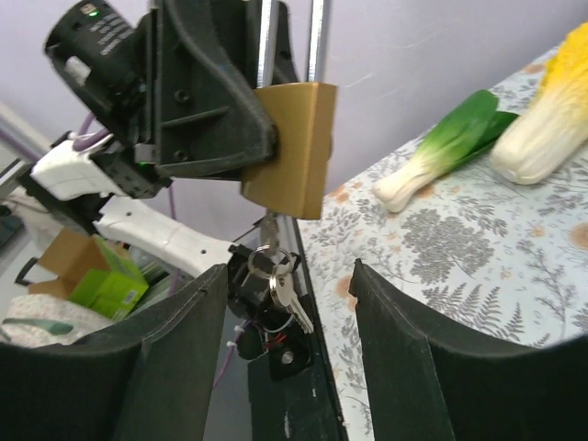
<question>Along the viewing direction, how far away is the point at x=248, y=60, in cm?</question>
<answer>Around 19.2 cm</answer>
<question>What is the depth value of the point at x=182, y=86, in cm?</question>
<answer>Around 17.9 cm</answer>
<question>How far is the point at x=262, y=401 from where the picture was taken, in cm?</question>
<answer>Around 49.8 cm</answer>
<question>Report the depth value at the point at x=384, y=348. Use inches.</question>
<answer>Around 3.9 in</answer>
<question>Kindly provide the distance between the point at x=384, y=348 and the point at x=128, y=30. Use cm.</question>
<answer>Around 25.5 cm</answer>
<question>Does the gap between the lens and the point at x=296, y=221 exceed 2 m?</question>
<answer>No</answer>
